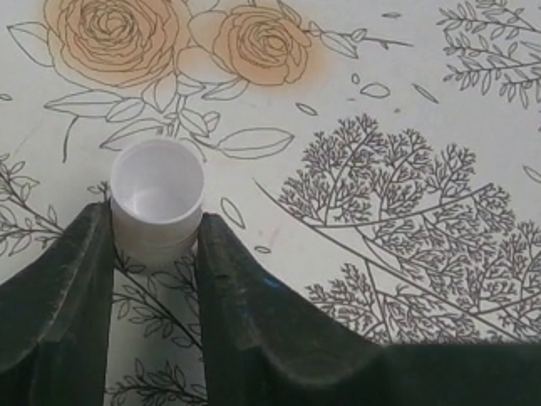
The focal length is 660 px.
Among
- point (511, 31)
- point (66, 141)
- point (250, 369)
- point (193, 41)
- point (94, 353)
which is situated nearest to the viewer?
point (250, 369)

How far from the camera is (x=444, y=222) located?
0.179 metres

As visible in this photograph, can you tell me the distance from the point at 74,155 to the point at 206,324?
0.187 feet

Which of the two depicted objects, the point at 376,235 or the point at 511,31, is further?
the point at 511,31

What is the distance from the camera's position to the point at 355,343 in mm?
82

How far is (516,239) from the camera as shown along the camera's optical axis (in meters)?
0.184

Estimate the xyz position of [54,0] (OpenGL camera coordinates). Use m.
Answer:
(-0.057, 0.054, -0.166)

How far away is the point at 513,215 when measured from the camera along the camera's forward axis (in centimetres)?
18.7

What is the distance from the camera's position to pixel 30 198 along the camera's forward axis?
14.7 centimetres

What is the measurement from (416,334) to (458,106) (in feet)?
0.221

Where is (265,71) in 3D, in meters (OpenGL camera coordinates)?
(-0.002, 0.036, -0.179)

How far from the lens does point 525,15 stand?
21.5 centimetres

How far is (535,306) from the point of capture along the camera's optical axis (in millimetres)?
179

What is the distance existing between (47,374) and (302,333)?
0.032m

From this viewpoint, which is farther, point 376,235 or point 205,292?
point 376,235

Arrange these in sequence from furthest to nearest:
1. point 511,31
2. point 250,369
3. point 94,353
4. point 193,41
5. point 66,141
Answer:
point 511,31, point 193,41, point 66,141, point 94,353, point 250,369

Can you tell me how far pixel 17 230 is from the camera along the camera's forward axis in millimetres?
143

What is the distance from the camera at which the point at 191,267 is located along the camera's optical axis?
15.4cm

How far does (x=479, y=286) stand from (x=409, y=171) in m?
0.033

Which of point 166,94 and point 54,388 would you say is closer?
point 54,388

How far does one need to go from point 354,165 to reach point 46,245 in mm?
81

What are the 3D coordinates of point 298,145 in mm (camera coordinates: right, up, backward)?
(7, 15, -174)

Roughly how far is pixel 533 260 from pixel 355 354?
0.403 ft
